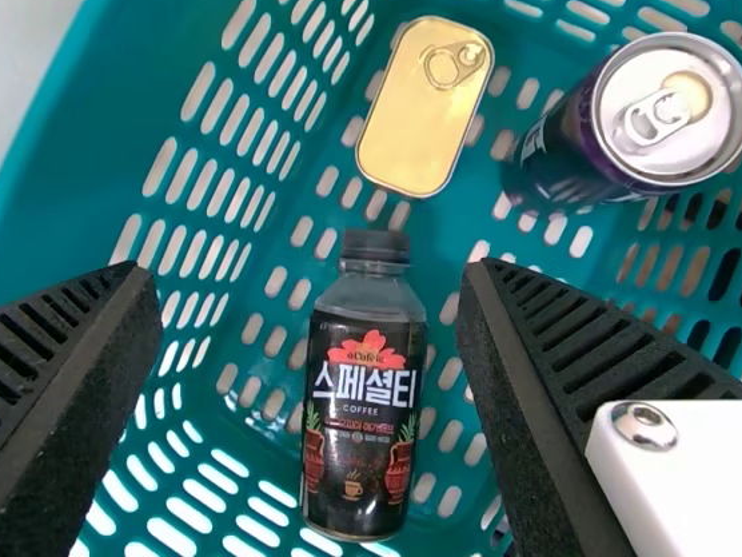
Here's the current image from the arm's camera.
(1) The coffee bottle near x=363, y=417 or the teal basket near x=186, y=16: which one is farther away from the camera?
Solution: It's the coffee bottle.
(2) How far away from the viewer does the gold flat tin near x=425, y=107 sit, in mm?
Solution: Maybe 294 mm.
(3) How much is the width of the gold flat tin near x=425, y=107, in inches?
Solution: It's about 2.2 in across.
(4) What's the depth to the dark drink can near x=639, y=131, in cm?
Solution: It's 18.4 cm away.
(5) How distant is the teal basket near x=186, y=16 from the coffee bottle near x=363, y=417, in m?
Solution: About 0.201 m, straight-line.
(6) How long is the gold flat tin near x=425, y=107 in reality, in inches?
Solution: Maybe 4.0 in.
